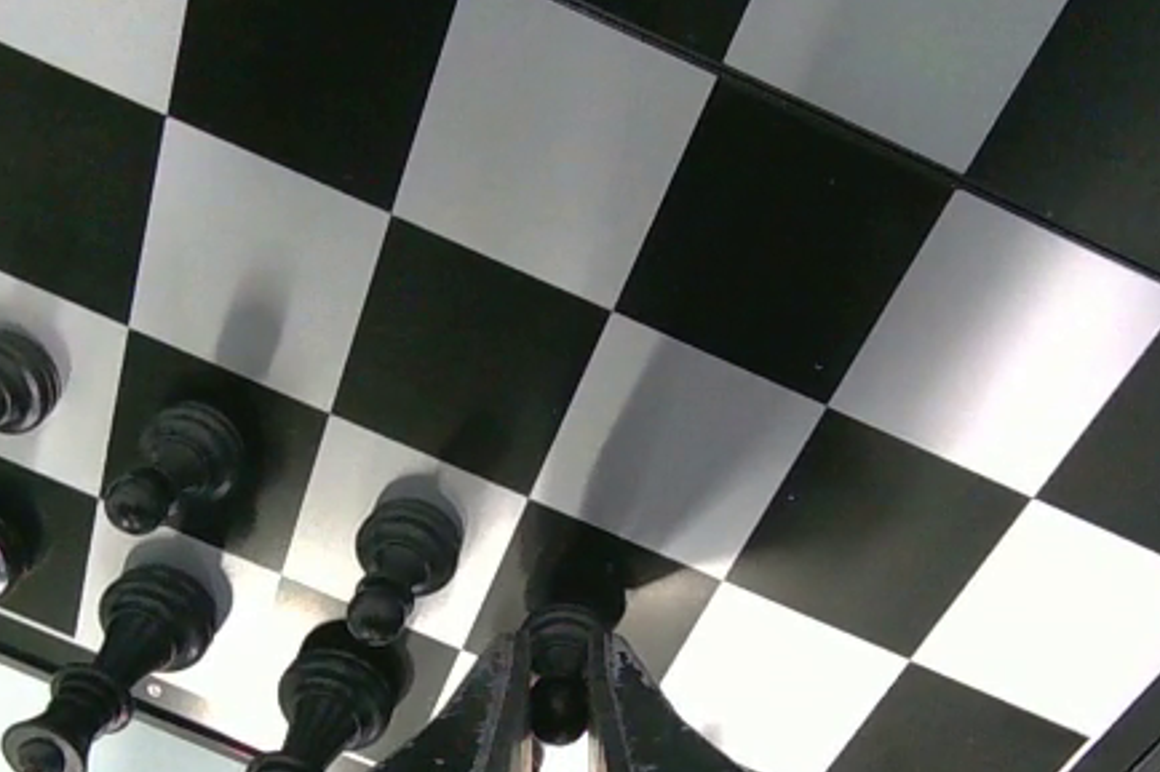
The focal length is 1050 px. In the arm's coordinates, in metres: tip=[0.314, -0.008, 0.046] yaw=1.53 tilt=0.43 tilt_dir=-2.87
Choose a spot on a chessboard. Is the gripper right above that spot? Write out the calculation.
Chessboard: at (896, 271)
Going straight down, the gripper lands at: (559, 650)
Offset right in the image ≈ 0.041 m
Offset up in the image ≈ 0.054 m
Image right, in the arm's axes = (cos(yaw), sin(yaw)) = (cos(1.53), sin(1.53)) = (0.041, 0.999)
Image up, in the arm's axes = (-sin(yaw), cos(yaw)) = (-0.999, 0.041)
Move = offset right × image right + offset up × image up = 0.041 × (0.041, 0.999) + 0.054 × (-0.999, 0.041) = (-0.052, 0.043) m
Target = tip + move = (0.314, -0.008) + (-0.052, 0.043) = (0.262, 0.035) m
Distance to move = √((-0.052)² + 0.043²) = 0.067 m
Lined up (within 0.02 m)? 0.067 ≥ 0.02, so no
